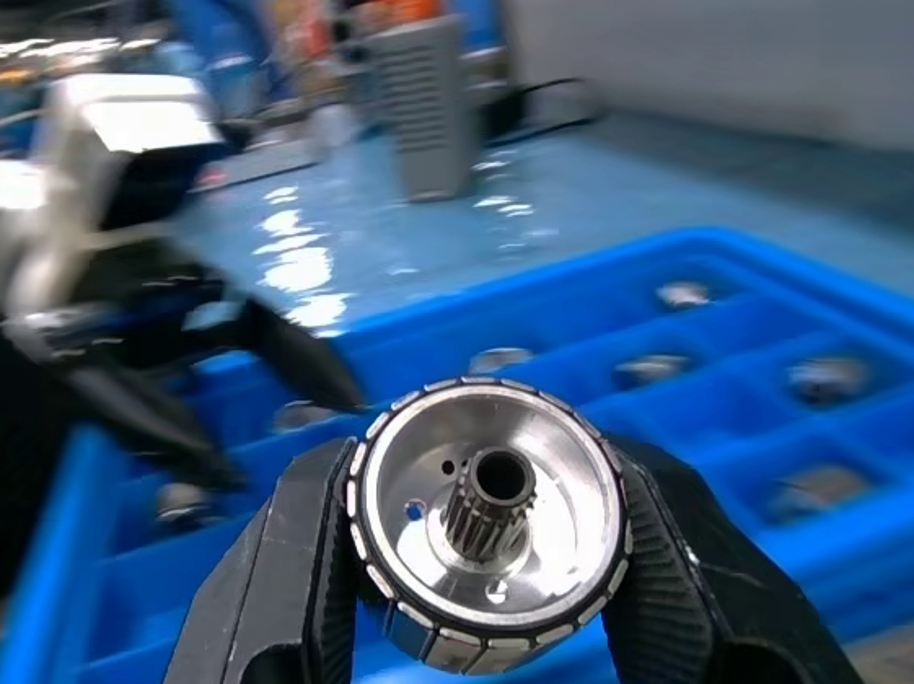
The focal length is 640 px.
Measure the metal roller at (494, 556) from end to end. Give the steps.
Physical size: about 3.6 cm
Opposite edges: (465, 378), (512, 666)
Size in pixels = sqrt((512 - 465)^2 + (666 - 378)^2) = 292 px
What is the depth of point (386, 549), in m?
0.07
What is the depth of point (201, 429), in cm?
21.3
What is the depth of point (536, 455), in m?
0.09
